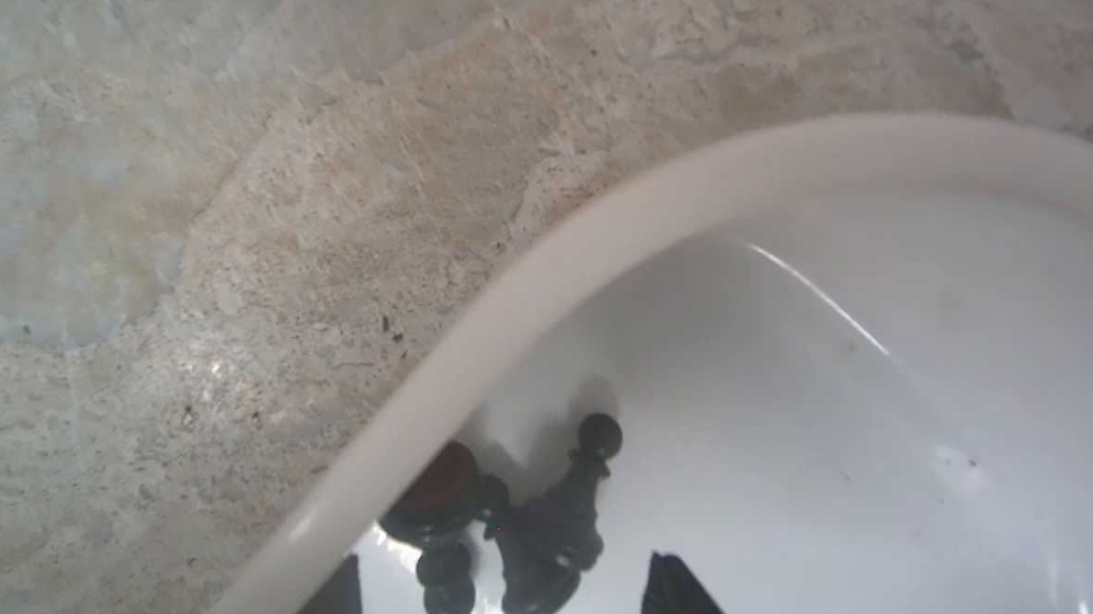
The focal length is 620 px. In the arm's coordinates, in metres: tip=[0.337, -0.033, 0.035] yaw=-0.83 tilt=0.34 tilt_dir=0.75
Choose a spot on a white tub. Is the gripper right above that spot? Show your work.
White tub: pixel (1028, 464)
Going straight down, the gripper lands at: (497, 513)
Offset right in the image: about 0.104 m
Offset up in the image: about 0.005 m
Image right, in the arm's axes = (cos(yaw), sin(yaw)) = (cos(-0.83), sin(-0.83)) = (0.675, -0.738)
Image up, in the arm's axes = (-sin(yaw), cos(yaw)) = (0.738, 0.675)
Move = offset right * image right + offset up * image up = 0.104 * (0.675, -0.738) + 0.005 * (0.738, 0.675) = (0.074, -0.073) m
Target = tip + move = (0.337, -0.033) + (0.074, -0.073) = (0.411, -0.106) m
Length of the move = sqrt(0.074^2 + (-0.073)^2) = 0.104 m
Lined up (within 0.02 m)? 0.104 >= 0.02, so no
